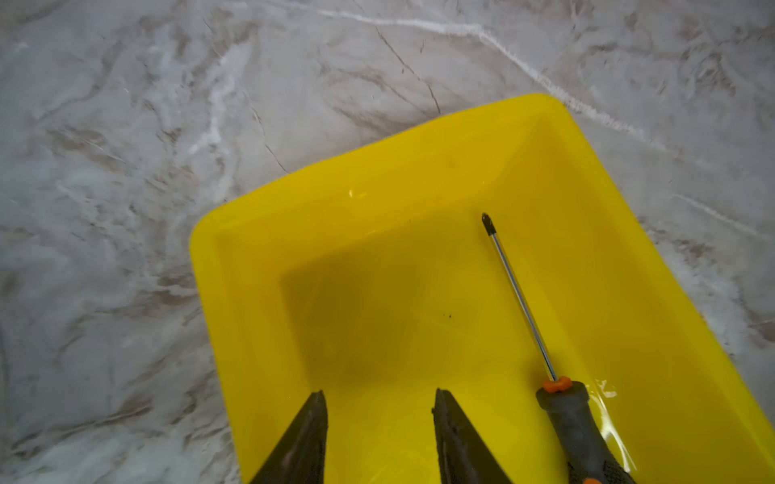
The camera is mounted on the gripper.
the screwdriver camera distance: 15 cm
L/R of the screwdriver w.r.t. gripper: right
